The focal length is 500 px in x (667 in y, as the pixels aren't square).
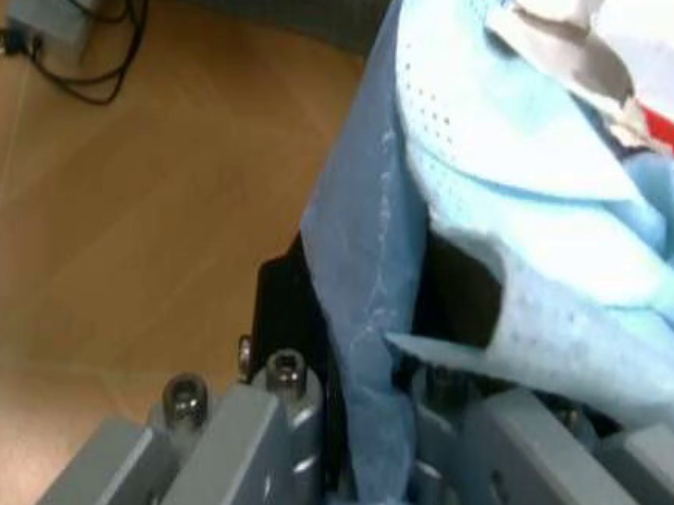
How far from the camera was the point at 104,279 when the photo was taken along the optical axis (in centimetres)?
83.3

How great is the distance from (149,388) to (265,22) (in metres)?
0.638

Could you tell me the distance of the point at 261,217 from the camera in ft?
3.176

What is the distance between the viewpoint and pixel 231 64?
104.4 centimetres

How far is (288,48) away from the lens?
43.50 inches

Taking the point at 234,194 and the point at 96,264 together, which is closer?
the point at 96,264

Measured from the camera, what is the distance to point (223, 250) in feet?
3.032

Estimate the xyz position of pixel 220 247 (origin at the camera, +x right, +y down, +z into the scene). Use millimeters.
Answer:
(-217, -8, 923)

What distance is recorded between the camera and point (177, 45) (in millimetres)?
1013

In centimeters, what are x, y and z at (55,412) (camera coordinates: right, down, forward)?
(-44.0, 18.8, 75.1)

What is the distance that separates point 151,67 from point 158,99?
59mm

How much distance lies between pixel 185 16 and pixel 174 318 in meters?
0.497

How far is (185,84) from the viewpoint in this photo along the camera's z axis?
99.3cm

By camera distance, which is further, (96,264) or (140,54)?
(140,54)

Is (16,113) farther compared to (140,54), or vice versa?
(140,54)

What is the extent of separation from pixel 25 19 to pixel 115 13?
0.171 metres

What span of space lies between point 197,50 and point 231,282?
0.388 metres

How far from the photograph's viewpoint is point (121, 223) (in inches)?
34.24

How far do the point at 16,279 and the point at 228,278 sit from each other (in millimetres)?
351

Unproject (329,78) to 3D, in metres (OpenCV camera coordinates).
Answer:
(-0.019, -0.290, 1.118)

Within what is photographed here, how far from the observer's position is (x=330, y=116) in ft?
3.570
